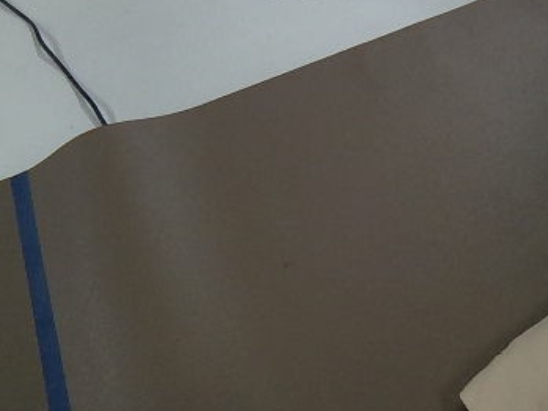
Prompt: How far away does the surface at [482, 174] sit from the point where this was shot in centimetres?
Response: 35.8cm

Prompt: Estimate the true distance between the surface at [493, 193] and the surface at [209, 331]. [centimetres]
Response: 15.3cm

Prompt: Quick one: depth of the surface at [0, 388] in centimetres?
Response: 35.4cm

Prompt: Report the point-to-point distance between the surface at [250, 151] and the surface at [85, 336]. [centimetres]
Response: 12.6cm

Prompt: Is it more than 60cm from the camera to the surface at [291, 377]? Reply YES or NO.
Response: NO

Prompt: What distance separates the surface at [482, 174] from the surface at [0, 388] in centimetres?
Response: 25.3cm

